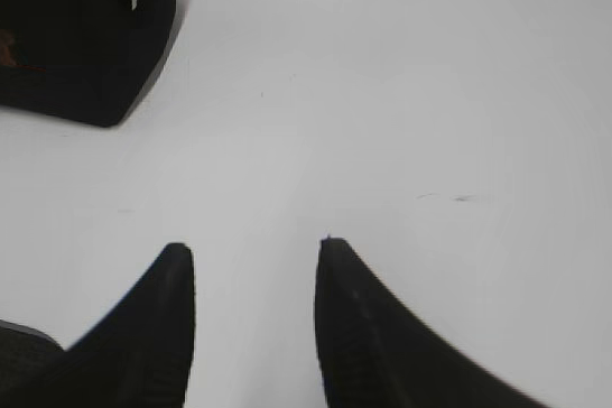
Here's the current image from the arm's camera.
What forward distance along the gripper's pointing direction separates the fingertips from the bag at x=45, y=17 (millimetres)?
267 millimetres
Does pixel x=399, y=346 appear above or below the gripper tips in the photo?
Below
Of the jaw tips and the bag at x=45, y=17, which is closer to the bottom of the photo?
The jaw tips
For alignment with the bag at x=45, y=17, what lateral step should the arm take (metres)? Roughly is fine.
Left by 0.13 metres
